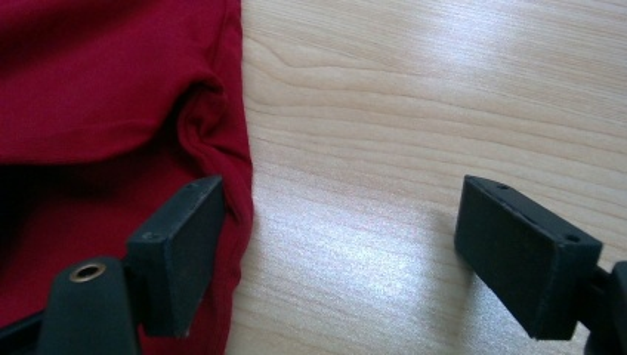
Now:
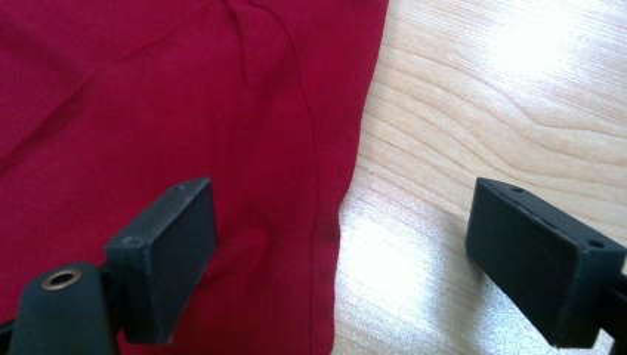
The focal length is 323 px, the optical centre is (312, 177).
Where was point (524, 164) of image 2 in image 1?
[273, 100]
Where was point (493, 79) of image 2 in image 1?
[263, 35]
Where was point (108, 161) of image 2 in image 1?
out of view
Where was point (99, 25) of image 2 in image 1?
out of view
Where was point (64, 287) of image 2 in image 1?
on the gripper
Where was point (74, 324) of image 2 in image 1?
on the gripper
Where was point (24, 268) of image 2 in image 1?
out of view
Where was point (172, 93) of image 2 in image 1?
out of view
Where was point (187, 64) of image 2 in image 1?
out of view
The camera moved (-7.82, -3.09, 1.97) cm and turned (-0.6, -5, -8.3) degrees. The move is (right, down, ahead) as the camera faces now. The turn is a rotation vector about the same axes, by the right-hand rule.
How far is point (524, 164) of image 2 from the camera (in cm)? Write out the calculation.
In image 1: (273, 100)
Lens distortion: small
Without the rotation = (273, 100) rotated by (0.6, 5, 8.3) degrees = (313, 94)
Disparity in x = 313 - 524 = -211 px
Pixels from centre = 313 - 312 = 1 px
Depth = (focal length * move right - pixels from centre * move ahead) / disparity = (323 * (-7.82) - 1 * 1.97) / (-211) = (-2525.86 - 1.97) / (-211) = -2527.83 / (-211) = 12.0 cm
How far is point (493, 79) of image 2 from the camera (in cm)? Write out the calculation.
In image 1: (263, 35)
Lens distortion: small
Without the rotation = (263, 35) rotated by (0.6, 5, 8.3) degrees = (312, 28)
Disparity in x = 312 - 493 = -181 px
Pixels from centre = 312 - 312 = 0 px
Depth = (focal length * move right - pixels from centre * move ahead) / disparity = (323 * (-7.82) - 0 * 1.97) / (-181) = (-2525.86 - 0) / (-181) = -2525.86 / (-181) = 14.0 cm
